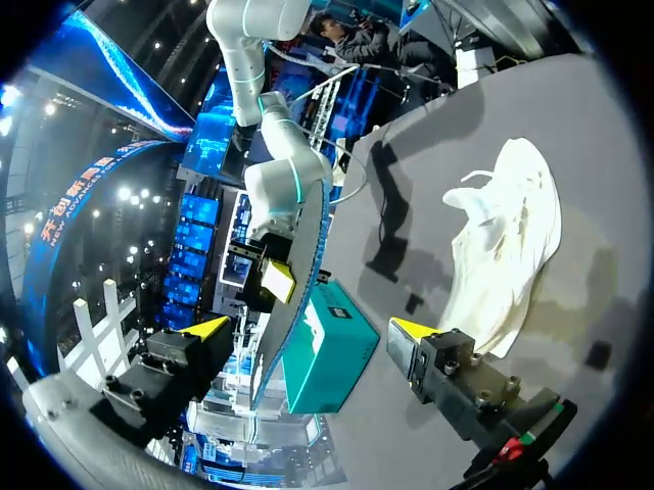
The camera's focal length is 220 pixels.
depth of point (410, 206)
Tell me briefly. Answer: About 47.6 centimetres from the camera.
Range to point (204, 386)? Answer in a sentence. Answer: It's 6.5 centimetres away.
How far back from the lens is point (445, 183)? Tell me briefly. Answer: 37.1 centimetres, roughly.
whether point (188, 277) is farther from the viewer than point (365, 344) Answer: Yes.
